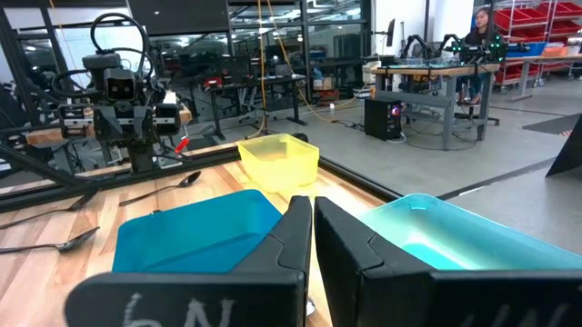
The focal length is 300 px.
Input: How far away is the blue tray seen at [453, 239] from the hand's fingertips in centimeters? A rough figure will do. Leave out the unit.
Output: 31
